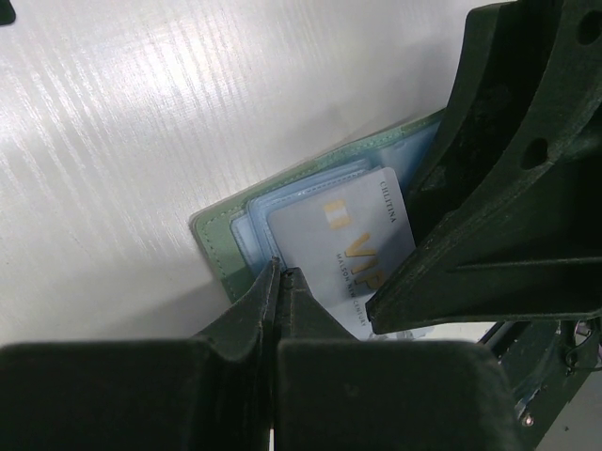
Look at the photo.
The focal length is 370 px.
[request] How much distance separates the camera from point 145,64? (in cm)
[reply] 12.1 cm
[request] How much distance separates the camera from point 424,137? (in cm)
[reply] 16.6 cm
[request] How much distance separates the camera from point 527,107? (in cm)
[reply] 13.9 cm
